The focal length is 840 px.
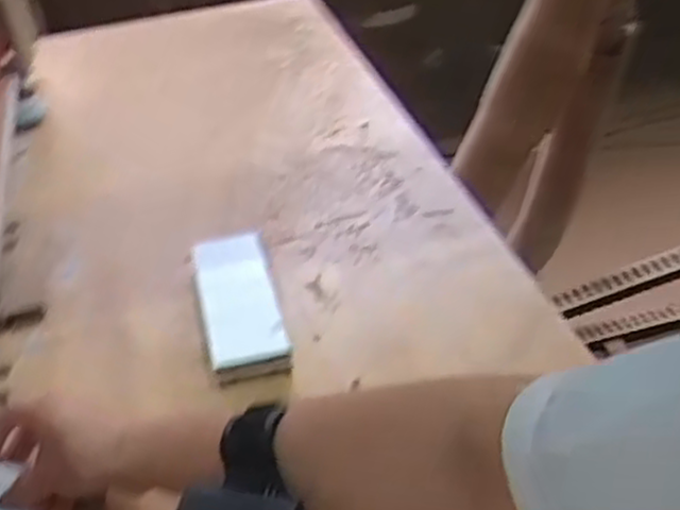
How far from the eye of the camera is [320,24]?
3.944ft

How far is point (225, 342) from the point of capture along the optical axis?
2.128ft

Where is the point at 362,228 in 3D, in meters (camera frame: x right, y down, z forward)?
(0.022, -0.025, 0.817)

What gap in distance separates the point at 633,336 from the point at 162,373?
132.8 cm

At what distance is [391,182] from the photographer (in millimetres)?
869

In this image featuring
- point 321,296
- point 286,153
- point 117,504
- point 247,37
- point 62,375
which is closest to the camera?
point 117,504

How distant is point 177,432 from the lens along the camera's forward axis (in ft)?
1.688

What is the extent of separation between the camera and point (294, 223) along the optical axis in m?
0.819

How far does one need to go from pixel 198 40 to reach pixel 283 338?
0.723 m

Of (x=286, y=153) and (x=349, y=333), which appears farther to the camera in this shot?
(x=286, y=153)

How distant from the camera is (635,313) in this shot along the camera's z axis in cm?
179.1

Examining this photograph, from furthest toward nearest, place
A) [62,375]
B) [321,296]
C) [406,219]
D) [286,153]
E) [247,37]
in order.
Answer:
[247,37]
[286,153]
[406,219]
[321,296]
[62,375]

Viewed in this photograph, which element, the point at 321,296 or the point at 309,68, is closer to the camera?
the point at 321,296

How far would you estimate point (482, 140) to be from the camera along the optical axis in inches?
59.64

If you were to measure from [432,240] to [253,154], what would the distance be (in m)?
0.281

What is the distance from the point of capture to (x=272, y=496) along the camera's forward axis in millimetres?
447

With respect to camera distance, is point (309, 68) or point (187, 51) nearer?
point (309, 68)

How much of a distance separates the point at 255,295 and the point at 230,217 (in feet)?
0.508

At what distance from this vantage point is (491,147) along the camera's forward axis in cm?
153.8

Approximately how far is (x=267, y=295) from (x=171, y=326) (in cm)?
8.9

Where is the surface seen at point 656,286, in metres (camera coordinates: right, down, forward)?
(0.638, 0.063, 1.722)

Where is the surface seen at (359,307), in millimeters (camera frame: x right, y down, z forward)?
(17, 45, 720)

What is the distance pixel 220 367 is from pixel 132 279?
191 mm
